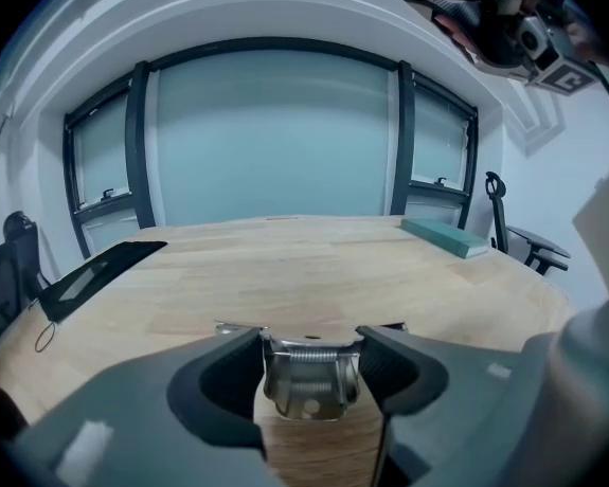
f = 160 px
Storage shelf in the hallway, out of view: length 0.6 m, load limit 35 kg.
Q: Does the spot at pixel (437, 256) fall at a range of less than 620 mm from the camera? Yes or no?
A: Yes
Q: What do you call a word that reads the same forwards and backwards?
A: A palindrome
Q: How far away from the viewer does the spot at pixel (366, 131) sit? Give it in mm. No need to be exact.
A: 842 mm
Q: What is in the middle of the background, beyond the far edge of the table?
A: A window with pale blinds
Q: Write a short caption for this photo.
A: A gripper with a shiny metal piece between its fingers faces a wooden table in a white room.
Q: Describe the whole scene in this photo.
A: A wide-angle view looks across a light wooden table toward a wide window with dark frames and pale blinds. A flat black item with a cord loop lies on the left of the table and a green, box-like object sits on the right, with black office chairs beyond. Grey gripper fingers and a shiny metal piece fill the foreground.
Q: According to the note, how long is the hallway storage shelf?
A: The hallway storage shelf is 0.6 m long.
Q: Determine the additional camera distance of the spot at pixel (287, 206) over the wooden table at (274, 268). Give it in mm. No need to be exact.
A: 704 mm
